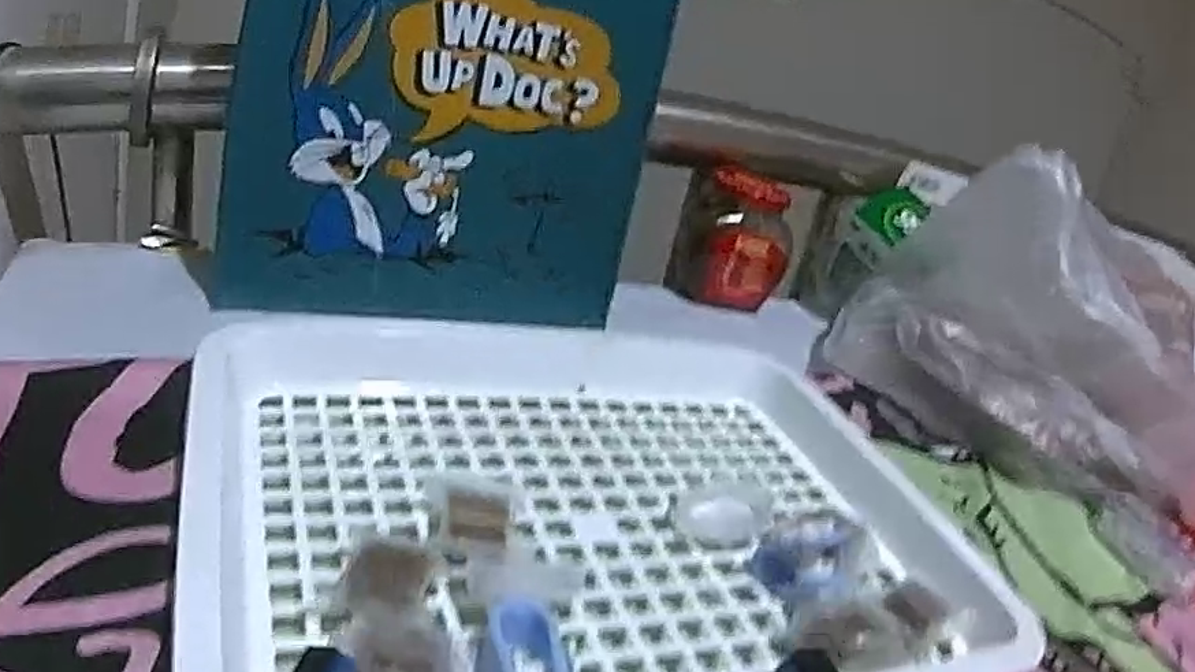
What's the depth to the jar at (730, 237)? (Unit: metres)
approximately 0.613 m

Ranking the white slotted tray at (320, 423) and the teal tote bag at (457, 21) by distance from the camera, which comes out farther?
the teal tote bag

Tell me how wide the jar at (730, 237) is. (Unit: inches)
approximately 3.6 in

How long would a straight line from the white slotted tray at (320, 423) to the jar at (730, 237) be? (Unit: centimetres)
approximately 37.1 cm

